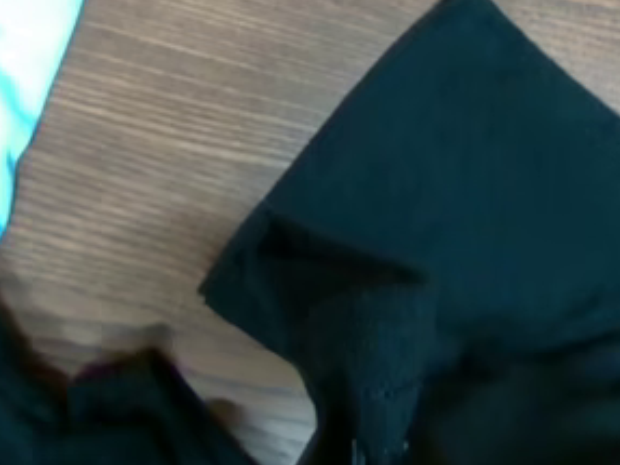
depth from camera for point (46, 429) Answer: 31.2 cm
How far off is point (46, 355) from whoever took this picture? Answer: 33.6 cm
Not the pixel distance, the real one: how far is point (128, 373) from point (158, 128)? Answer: 11.3 cm
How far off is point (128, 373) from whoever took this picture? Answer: 32.0 cm
